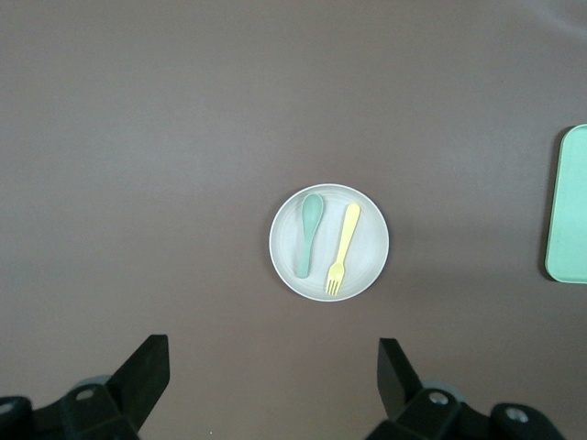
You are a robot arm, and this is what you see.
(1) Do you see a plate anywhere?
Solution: Yes
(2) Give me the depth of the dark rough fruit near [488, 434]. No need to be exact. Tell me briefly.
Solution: I don't see a dark rough fruit.
